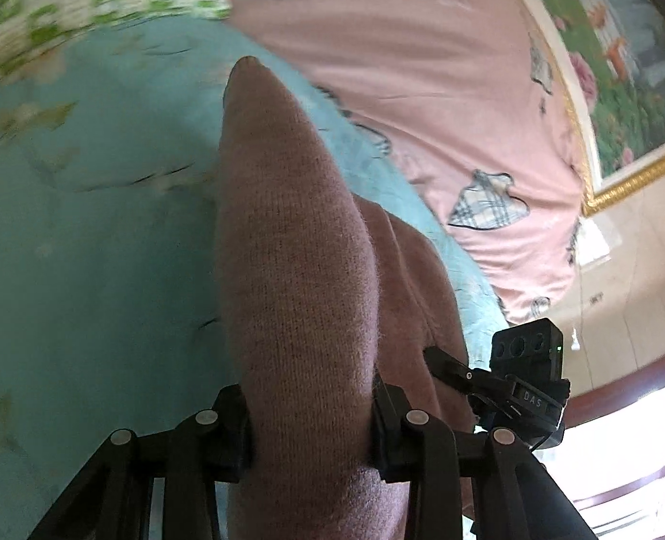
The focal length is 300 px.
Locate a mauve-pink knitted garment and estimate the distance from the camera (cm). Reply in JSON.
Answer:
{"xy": [299, 260], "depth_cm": 9.8}

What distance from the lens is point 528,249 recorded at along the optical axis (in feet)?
2.040

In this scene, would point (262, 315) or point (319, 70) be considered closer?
point (262, 315)

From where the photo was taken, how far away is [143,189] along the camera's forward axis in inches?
6.70

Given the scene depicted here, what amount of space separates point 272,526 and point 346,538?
2.6cm

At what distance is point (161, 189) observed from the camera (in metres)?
0.181

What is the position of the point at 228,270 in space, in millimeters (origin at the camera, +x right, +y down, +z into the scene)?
(-35, 0, 97)

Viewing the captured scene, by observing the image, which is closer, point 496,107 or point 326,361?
point 326,361

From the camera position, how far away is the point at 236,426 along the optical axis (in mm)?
73

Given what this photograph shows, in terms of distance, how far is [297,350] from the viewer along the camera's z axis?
8.6 centimetres

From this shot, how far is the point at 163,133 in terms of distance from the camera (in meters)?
0.193

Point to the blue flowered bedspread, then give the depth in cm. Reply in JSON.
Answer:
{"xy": [69, 260], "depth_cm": 12.1}

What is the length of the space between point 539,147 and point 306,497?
58.2 centimetres

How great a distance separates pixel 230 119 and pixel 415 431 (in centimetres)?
15.6

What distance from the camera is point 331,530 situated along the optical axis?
0.219ft

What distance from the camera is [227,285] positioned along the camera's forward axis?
0.315ft

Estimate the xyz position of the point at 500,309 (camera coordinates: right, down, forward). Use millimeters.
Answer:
(490, 108, 755)

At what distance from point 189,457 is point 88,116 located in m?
0.241

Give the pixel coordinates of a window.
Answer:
(630,442)
